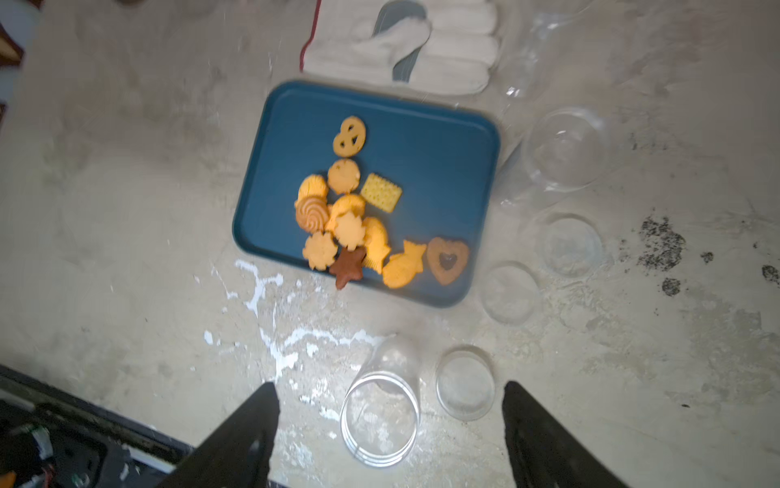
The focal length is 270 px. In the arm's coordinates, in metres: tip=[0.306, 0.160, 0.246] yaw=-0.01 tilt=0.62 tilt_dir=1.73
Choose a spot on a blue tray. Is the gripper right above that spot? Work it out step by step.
Blue tray: at (432, 148)
Where the gripper would land: (413, 318)
Gap right in the picture ≈ 0.024 m
Gap up in the picture ≈ 0.194 m
Picture right, in the arm's axes = (cos(yaw), sin(yaw)) = (cos(-0.01), sin(-0.01)) = (1.000, -0.010)
Picture up, in the arm's axes = (-sin(yaw), cos(yaw)) = (0.010, 1.000)
Move = gap right * picture right + gap up * picture up = 0.024 * (1.000, -0.010) + 0.194 * (0.010, 1.000) = (0.026, 0.194) m
Target = tip + move = (0.306, 0.160) + (0.026, 0.194) = (0.332, 0.354) m
Distance to move = sqrt(0.026^2 + 0.194^2) = 0.196 m
Lined up (within 0.02 m)? 0.196 >= 0.02, so no
